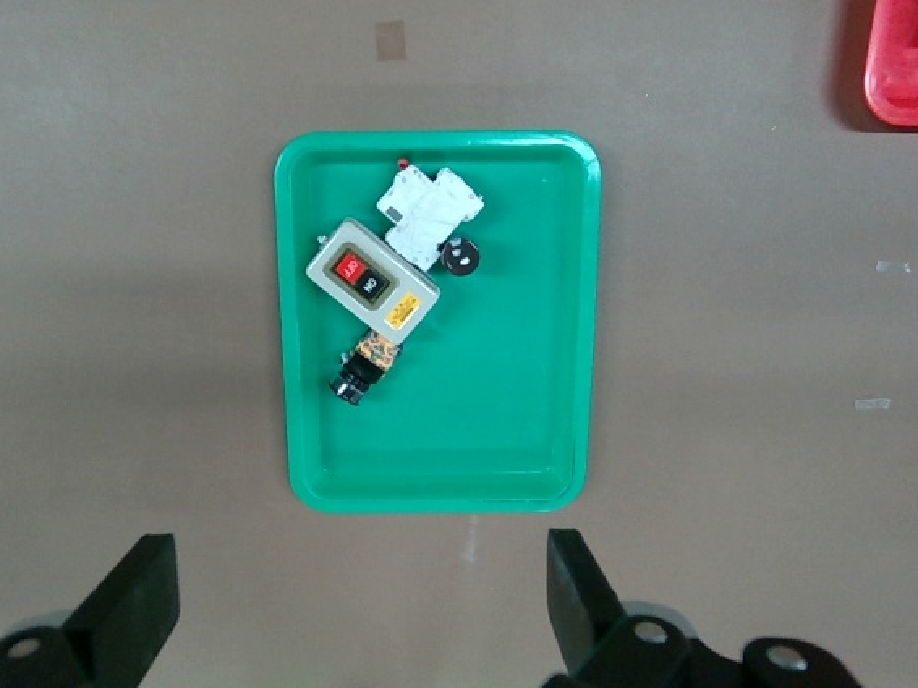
Prompt: Quick check: fingertips to the green tray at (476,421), along the approach axis, how far? A rough figure will do.
Response: ~41 centimetres

Prompt: Right or left: which way to slide the gripper toward the green tray?
Response: right

